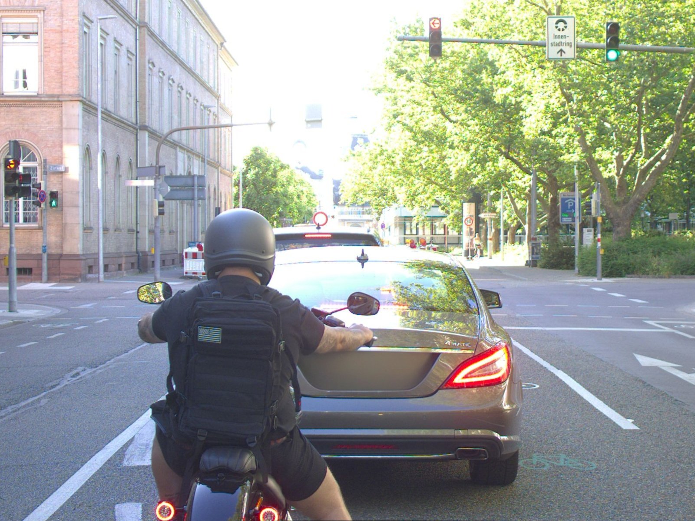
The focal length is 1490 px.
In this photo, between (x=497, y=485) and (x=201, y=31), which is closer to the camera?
(x=497, y=485)

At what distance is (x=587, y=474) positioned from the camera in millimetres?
9503

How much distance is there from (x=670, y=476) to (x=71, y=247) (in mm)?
40643

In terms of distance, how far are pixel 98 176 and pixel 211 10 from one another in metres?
29.9

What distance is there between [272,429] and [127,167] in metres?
51.2

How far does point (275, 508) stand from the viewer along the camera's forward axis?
15.7 feet

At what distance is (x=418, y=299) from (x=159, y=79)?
53.3 m

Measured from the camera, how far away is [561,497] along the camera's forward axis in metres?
8.72

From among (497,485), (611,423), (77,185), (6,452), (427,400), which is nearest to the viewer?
(427,400)

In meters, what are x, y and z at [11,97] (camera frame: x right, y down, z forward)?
(-10.89, -5.24, 48.36)

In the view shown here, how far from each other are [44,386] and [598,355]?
738 cm

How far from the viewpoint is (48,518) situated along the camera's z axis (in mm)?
8224

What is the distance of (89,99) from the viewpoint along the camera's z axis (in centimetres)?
4836

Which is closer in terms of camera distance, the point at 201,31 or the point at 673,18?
the point at 673,18

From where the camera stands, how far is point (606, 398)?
14035 millimetres

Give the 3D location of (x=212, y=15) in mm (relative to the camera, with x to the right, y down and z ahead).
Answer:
(-7209, -13007, 79496)

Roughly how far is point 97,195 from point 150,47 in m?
13.2

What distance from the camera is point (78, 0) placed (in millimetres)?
48338

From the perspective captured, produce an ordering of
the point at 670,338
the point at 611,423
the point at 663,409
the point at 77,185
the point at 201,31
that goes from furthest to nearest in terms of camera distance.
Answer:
the point at 201,31, the point at 77,185, the point at 670,338, the point at 663,409, the point at 611,423

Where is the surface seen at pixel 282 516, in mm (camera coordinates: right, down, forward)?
(-225, 876, 5126)

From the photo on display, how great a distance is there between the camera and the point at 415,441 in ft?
25.7

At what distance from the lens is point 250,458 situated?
4973 millimetres

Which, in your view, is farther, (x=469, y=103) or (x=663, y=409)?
(x=469, y=103)
